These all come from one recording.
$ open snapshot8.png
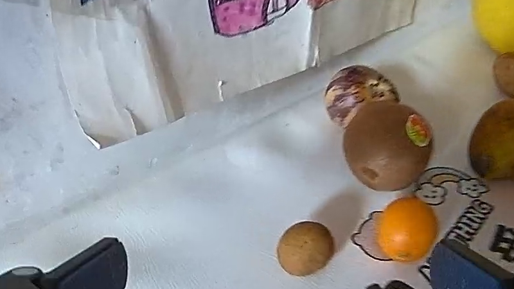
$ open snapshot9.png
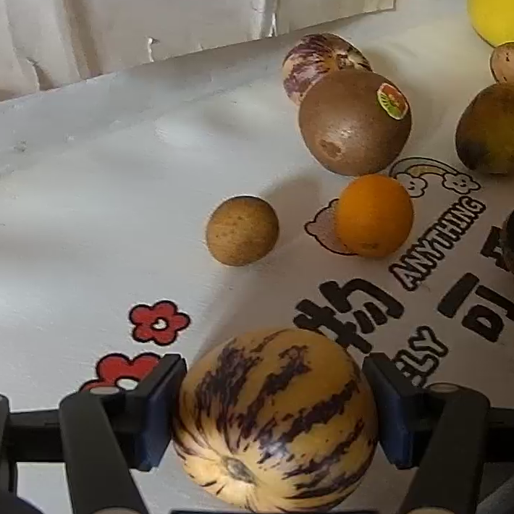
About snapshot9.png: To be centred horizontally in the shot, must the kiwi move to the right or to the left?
Left
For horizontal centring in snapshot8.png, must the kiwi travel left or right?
Left
